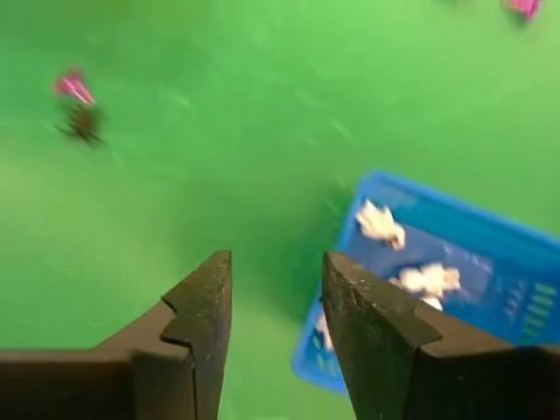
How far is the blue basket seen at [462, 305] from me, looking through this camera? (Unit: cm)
around 25.2 cm
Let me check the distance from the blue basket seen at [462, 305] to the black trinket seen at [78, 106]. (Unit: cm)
around 28.2 cm
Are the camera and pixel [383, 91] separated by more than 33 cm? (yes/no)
no
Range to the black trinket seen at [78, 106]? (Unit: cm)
around 24.3 cm
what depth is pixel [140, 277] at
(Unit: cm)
around 24.3 cm
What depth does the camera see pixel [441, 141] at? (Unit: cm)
around 25.8 cm
